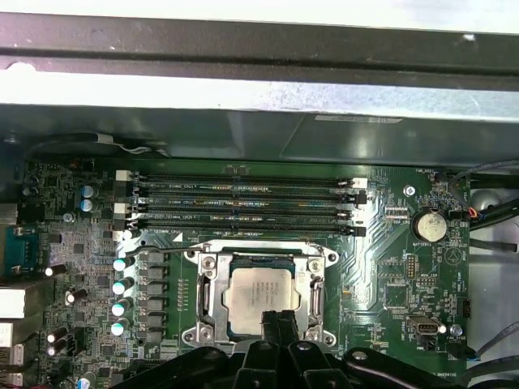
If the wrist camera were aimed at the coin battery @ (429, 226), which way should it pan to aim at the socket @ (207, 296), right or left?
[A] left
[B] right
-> A
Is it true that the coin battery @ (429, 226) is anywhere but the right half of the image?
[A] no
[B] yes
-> A
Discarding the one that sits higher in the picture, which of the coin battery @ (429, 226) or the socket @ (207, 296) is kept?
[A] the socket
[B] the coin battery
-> A
